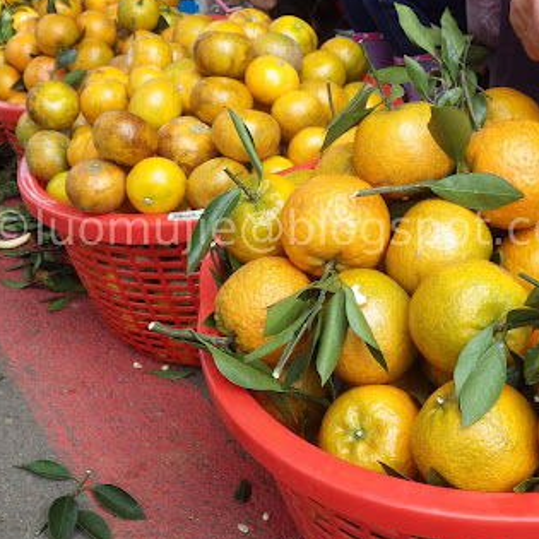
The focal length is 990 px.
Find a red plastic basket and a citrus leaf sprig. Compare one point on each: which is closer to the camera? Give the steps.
Red plastic basket: pixel (127, 267), depth ~ 110.9 cm
Citrus leaf sprig: pixel (72, 509), depth ~ 94.6 cm
Compare the depths: 94.6 < 110.9
Answer: citrus leaf sprig
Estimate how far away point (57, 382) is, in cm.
114.8
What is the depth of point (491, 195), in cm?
75.5
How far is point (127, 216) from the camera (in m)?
1.034
